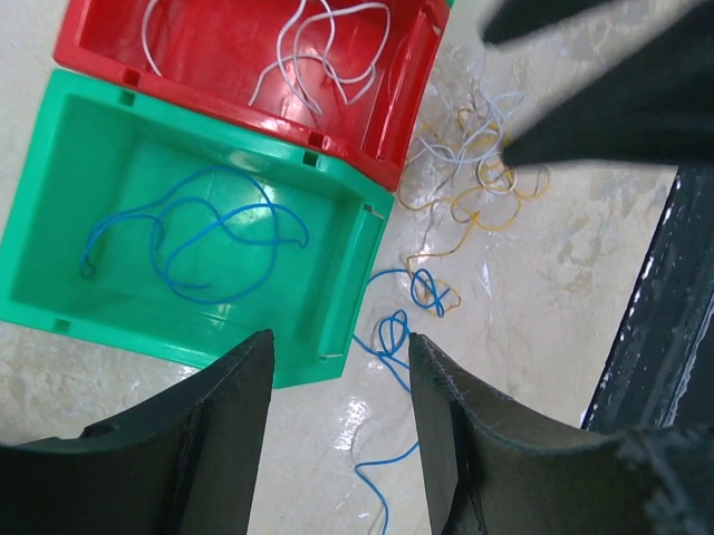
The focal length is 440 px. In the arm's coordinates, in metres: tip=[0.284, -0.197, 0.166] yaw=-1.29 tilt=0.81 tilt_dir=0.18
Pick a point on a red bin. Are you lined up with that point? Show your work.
Red bin: at (393, 117)
Where the gripper would land if lowered vertically: (327, 305)
Gap right in the picture ≈ 0.038 m
Gap up in the picture ≈ 0.112 m
Picture right, in the arm's axes = (cos(yaw), sin(yaw)) = (cos(-1.29), sin(-1.29)) = (0.277, -0.961)
Picture up, in the arm's axes = (-sin(yaw), cos(yaw)) = (0.961, 0.277)
Move = gap right × picture right + gap up × picture up = 0.038 × (0.277, -0.961) + 0.112 × (0.961, 0.277) = (0.118, -0.005) m
Target = tip + move = (0.284, -0.197) + (0.118, -0.005) = (0.402, -0.202) m
Length of the move = √(0.118² + (-0.005)²) = 0.118 m
Lined up (within 0.02 m)? 0.118 ≥ 0.02, so no
